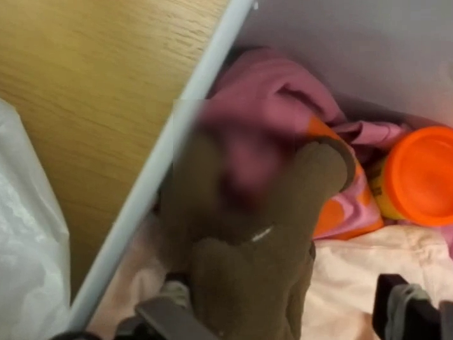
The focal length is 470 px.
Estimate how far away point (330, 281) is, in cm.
25.6
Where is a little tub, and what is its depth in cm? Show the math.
Pixel: (435, 176)
Edges: (426, 127), (426, 226)
Apparent span = 226 - 127 = 99 px
True span ≈ 5.0 cm
Depth = focal length × true span / apparent span = 470 × 5.0 / 99 = 23.7 cm
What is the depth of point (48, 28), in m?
0.255
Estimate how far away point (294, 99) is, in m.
0.228
